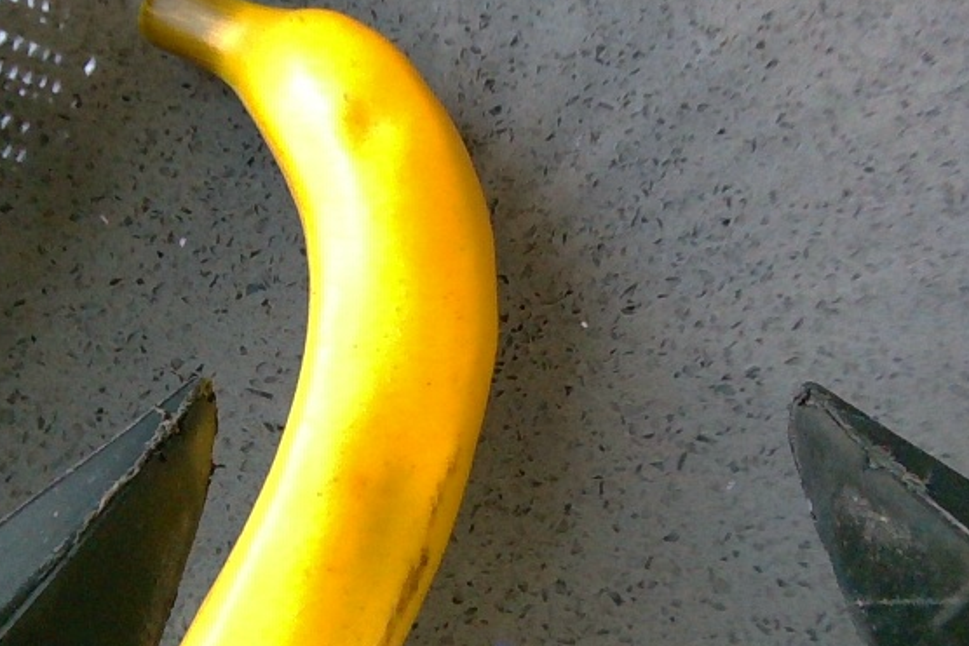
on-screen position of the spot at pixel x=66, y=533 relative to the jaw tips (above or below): below
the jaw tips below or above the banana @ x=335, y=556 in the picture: above
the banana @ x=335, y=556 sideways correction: left: 2.6 centimetres
